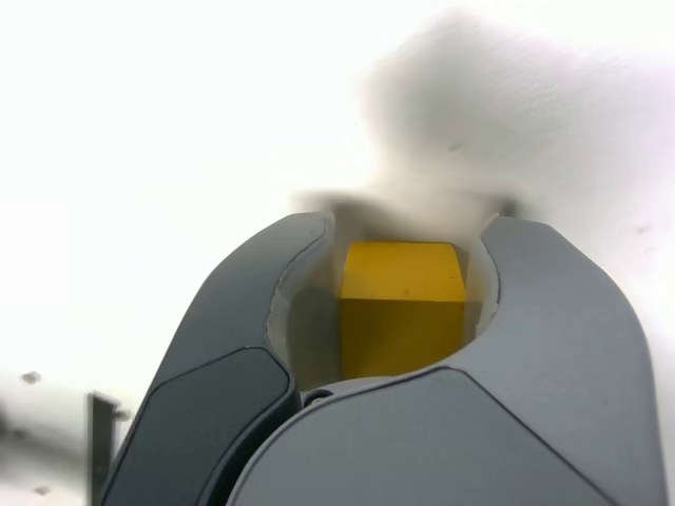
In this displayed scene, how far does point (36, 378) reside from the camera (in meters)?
0.262

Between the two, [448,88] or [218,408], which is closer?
[218,408]

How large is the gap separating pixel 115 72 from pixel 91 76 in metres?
0.012

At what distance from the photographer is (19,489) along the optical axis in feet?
1.098

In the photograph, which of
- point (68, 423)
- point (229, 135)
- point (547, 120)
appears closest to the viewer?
point (547, 120)

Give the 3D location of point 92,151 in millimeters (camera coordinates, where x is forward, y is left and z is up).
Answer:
(177, 105, 44)

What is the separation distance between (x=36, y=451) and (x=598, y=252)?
0.383 meters

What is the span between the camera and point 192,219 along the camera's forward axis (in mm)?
182

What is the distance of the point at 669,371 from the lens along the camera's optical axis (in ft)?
0.549

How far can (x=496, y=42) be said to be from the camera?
129 mm

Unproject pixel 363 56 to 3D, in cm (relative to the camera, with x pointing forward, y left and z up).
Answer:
(13.8, -1.0, 6.7)

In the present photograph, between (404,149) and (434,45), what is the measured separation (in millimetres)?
35

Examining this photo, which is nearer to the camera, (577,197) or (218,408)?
(218,408)

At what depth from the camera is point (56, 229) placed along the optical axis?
20.1 centimetres

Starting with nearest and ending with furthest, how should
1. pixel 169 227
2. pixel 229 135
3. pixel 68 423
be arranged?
pixel 229 135
pixel 169 227
pixel 68 423

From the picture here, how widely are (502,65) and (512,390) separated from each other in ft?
0.367

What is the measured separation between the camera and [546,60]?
12.8cm

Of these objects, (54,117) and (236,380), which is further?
(54,117)

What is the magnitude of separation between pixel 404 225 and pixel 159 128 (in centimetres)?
10.6

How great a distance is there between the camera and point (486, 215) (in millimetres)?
154

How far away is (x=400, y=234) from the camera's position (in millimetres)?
165

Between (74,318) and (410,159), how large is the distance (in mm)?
202

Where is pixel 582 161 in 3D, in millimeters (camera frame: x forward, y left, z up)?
(139, -85, 31)
